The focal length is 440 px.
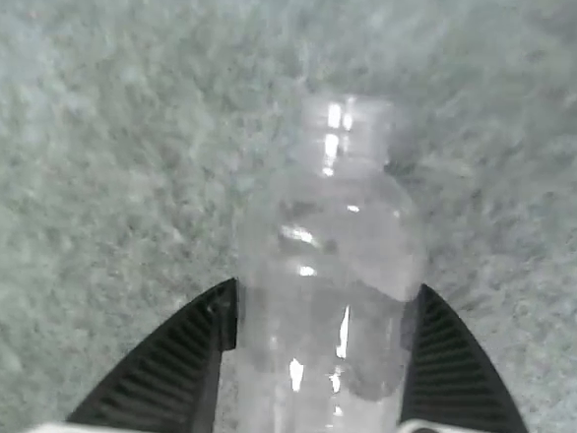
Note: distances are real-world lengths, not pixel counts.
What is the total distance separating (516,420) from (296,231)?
0.067 meters

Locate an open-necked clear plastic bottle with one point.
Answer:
(346, 203)

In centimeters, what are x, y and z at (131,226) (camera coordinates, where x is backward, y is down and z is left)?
(-12.7, 0.3, 4.5)

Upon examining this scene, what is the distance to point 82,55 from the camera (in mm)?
112

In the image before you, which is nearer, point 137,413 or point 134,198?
point 137,413

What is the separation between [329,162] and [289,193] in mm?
14

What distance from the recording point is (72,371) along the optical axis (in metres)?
0.142

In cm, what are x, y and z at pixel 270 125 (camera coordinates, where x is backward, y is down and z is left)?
(-11.9, -2.4, 0.5)

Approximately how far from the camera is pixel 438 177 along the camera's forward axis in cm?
12.6

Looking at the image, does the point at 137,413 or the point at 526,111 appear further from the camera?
the point at 526,111

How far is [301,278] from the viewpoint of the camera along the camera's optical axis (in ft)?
0.416

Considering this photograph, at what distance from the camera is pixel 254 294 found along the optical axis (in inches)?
5.15

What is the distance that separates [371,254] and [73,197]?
8.4 cm

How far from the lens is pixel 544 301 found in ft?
0.463

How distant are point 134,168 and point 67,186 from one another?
1.9 cm

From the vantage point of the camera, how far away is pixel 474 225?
5.16 inches

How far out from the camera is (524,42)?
0.114 meters
